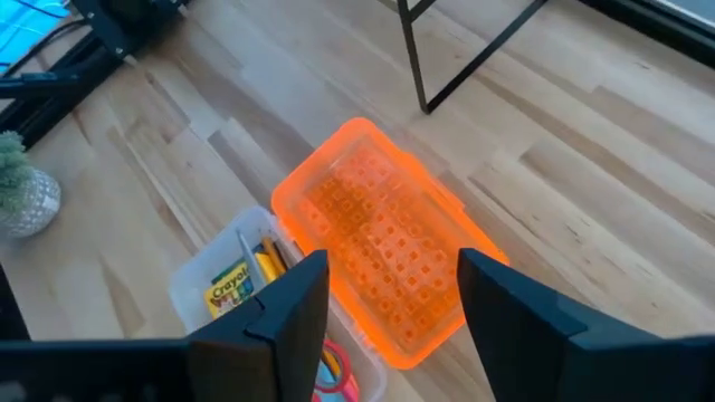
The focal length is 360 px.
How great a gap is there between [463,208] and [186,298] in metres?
0.291

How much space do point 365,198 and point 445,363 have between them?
0.172 m

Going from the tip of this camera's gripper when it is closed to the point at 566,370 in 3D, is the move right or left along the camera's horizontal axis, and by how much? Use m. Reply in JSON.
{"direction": "right", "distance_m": 0.023}

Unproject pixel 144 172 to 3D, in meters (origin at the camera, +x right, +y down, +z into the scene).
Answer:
(-0.286, -0.040, 0.465)

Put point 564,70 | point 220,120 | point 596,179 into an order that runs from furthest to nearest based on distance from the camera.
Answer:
point 220,120 > point 564,70 > point 596,179

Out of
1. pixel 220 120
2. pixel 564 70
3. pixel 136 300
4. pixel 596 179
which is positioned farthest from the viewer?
pixel 220 120

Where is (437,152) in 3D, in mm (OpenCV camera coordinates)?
(74, -52, 373)

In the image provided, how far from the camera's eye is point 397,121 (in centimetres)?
39.2

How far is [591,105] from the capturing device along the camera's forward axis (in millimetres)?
354

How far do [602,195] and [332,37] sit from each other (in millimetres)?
350

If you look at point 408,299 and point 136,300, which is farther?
point 136,300

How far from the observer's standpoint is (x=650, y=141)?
33.4 cm

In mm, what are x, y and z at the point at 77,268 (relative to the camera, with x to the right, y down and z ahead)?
(-356, 81, 442)

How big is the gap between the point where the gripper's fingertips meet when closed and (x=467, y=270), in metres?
0.020

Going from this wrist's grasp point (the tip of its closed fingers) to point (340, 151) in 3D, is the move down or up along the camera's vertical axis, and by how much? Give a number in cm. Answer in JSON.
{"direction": "up", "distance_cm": 7.5}

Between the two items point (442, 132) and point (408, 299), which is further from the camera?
point (442, 132)

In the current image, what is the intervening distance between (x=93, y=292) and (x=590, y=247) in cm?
53.9

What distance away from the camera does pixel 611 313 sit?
303mm

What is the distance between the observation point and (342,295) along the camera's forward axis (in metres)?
0.353

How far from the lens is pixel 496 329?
82mm

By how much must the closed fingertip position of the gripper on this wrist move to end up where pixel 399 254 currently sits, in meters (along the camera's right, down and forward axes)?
(0.022, 0.031, 0.242)

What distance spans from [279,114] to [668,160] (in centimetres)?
40.3

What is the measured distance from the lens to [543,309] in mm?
68

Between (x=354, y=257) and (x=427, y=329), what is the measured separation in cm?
9.6

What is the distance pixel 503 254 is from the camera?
1.092ft

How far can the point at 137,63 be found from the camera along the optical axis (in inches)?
20.83

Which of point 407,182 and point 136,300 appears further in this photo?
point 136,300
